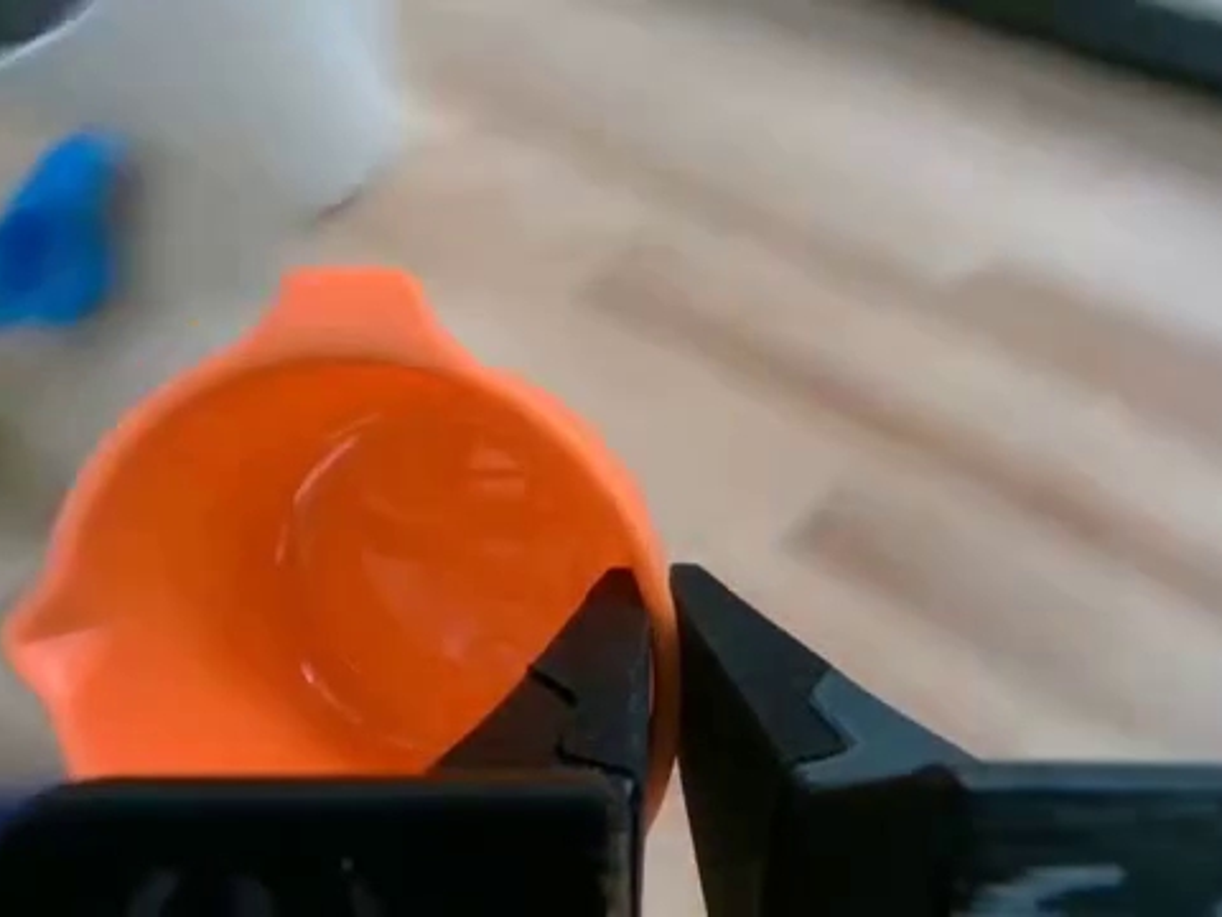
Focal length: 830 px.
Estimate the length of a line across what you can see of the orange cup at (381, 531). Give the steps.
Actual span ~ 7.5 cm
Opposite edges: (65, 511), (657, 550)
Span in the image = sqrt((657 - 65)**2 + (550 - 511)**2) = 593 px
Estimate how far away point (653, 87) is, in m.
0.320
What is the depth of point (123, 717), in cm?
11.0
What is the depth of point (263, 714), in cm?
12.7
